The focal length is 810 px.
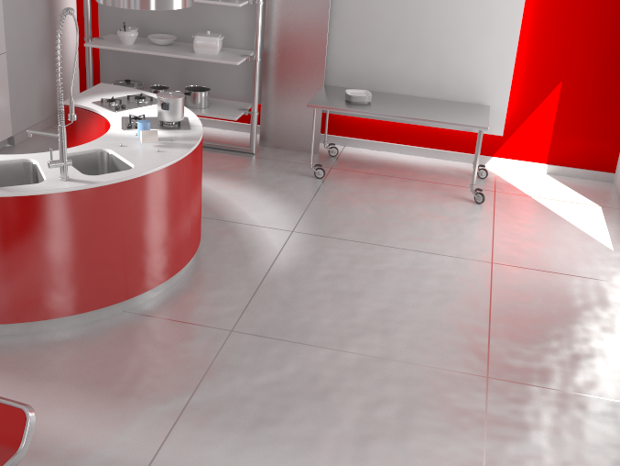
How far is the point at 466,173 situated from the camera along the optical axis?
25.0 feet

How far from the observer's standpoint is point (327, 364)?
4.59 m

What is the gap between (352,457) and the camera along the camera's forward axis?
12.8ft

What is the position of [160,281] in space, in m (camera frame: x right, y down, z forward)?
(-0.93, 0.30, 5.10)

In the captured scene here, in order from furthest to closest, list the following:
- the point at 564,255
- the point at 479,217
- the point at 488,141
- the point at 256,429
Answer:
1. the point at 488,141
2. the point at 479,217
3. the point at 564,255
4. the point at 256,429

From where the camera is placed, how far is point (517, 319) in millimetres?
5196

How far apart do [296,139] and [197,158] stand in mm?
2698

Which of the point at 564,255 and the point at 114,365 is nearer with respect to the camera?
the point at 114,365

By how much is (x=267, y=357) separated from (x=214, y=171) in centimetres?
295

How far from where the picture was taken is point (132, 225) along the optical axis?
4.73 metres

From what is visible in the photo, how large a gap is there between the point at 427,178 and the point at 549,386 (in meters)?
3.21

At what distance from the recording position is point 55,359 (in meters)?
4.46

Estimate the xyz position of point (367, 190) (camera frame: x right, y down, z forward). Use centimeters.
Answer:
(50, -37, 707)

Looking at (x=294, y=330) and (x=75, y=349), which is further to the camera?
(x=294, y=330)

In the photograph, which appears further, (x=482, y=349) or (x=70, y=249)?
(x=482, y=349)

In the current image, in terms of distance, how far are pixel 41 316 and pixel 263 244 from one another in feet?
5.94

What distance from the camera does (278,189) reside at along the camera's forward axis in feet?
22.8

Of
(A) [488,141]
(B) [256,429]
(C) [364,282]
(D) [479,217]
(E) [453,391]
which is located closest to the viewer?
(B) [256,429]

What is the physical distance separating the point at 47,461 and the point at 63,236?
50.0 inches

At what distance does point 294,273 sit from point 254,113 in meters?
2.45

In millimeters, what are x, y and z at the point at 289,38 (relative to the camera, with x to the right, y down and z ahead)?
(-186, -1804, 7463)

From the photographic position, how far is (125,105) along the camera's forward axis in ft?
18.9

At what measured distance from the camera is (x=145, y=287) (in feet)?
16.4
